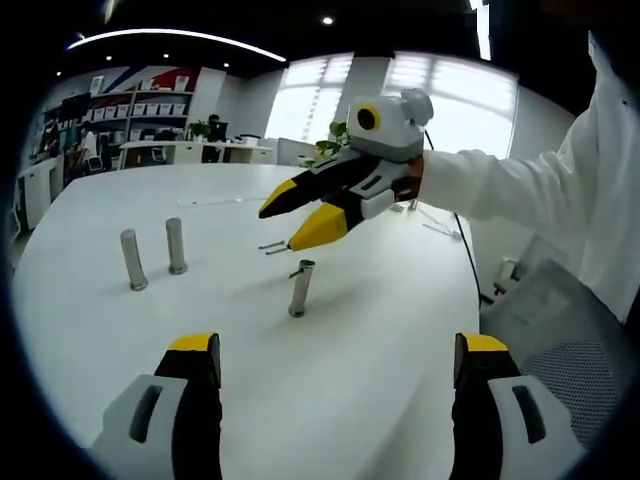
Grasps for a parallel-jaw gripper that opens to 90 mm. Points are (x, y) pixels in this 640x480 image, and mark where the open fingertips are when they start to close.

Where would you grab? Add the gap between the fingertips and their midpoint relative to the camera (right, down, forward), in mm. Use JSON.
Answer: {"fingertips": [[273, 298], [322, 281]], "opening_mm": 62, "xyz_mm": [-32, 46, 202]}

